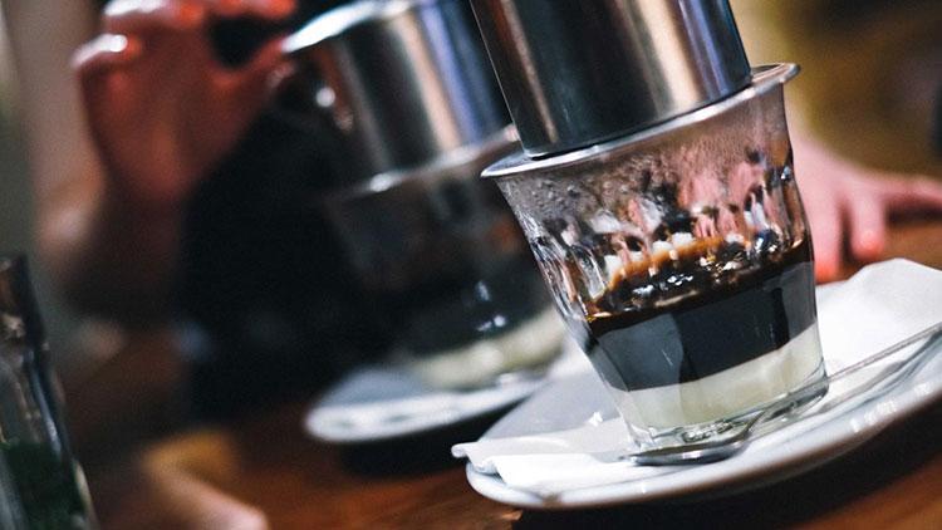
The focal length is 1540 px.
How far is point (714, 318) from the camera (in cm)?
41.3
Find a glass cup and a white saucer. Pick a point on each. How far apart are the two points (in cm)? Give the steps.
Glass cup: pixel (681, 261), depth ≈ 41.6 cm
White saucer: pixel (412, 402), depth ≈ 59.0 cm
Gap across the image ≈ 9.6 cm
Depth gap = 59.0 - 41.6 = 17.4 cm
Straight-line distance = √(gap across the image² + depth gap²) = √(9.6² + 17.4²) = 19.9 cm
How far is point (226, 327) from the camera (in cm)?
84.2
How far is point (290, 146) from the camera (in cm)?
80.8
